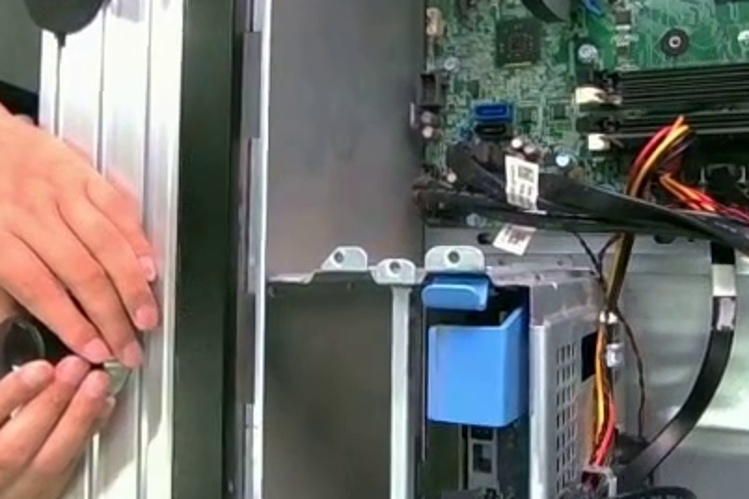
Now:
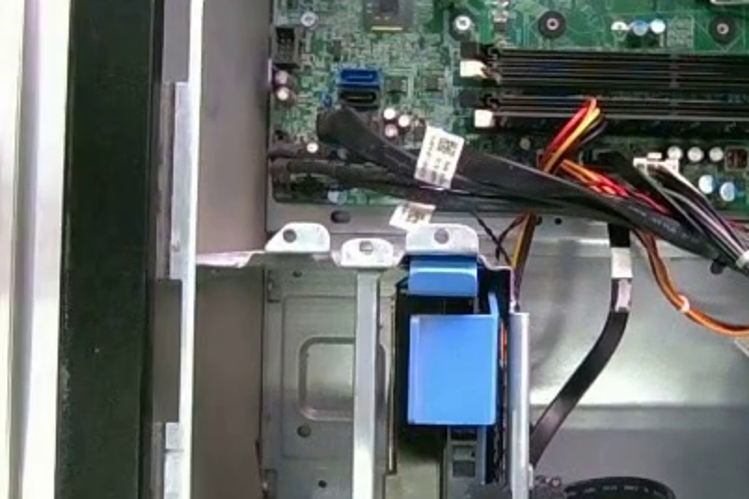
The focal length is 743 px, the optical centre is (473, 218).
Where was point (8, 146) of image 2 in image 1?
hidden
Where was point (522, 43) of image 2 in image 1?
[645, 64]
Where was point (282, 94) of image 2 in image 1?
[426, 132]
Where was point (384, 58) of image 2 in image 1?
[516, 92]
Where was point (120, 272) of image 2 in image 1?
[210, 286]
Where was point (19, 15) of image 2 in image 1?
hidden
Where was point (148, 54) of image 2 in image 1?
[227, 121]
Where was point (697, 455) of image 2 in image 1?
out of view
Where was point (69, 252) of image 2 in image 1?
[180, 271]
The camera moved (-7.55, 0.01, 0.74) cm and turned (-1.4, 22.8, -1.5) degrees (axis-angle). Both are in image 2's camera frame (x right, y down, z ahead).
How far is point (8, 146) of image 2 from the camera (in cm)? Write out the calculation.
Same point in image 1: hidden, so can't triangulate
Depth ≈ 33.2 cm
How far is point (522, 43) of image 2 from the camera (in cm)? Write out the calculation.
Same point in image 1: (645, 64)
Lens distortion: small
Corrected for the turn = (645, 64) rotated by (1.4, -22.8, 1.5) degrees = (349, 47)
Shift in x = 349 - 522 = -173 px
Pixels from centre = 349 - 473 = -124 px
Depth = (focal length × move right - pixels from centre × move ahead) / shift = (743 × (-7.55) - (-124) × 0.74) / (-173) = (-5609.65 - (-91.76)) / (-173) = -5517.89 / (-173) = 31.9 cm
